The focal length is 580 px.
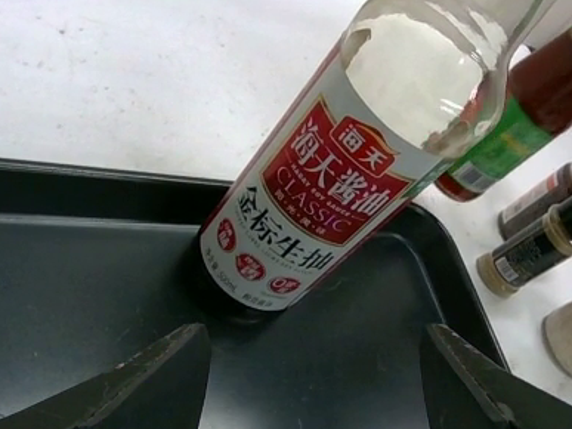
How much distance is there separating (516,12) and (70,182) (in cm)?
20.5

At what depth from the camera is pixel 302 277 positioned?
0.265 metres

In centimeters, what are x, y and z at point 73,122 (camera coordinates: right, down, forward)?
(-11.6, -5.0, 33.1)

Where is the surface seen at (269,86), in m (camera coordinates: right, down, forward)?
(-0.011, -0.094, 0.443)

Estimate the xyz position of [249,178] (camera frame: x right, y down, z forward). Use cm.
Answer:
(-1.6, -1.5, 25.5)

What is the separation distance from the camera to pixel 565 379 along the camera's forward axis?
1.413 ft

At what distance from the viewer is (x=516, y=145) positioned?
1.206ft

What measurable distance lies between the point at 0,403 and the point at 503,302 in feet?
1.173

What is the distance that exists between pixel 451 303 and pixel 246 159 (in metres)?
0.173

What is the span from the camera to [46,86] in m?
0.336

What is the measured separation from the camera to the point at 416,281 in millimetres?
403

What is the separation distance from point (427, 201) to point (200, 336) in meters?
0.351

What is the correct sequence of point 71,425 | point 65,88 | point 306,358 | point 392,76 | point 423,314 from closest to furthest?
1. point 71,425
2. point 392,76
3. point 306,358
4. point 65,88
5. point 423,314

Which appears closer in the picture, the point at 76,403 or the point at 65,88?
the point at 76,403

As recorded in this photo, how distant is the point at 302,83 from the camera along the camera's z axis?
1.529ft

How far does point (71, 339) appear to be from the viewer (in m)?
0.259

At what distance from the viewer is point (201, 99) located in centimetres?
39.5

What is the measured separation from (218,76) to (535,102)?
0.699ft

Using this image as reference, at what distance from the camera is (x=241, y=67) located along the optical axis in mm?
438

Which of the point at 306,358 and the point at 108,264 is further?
the point at 306,358

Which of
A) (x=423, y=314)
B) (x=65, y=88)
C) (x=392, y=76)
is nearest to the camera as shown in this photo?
(x=392, y=76)

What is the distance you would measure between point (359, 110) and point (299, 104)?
0.034 metres
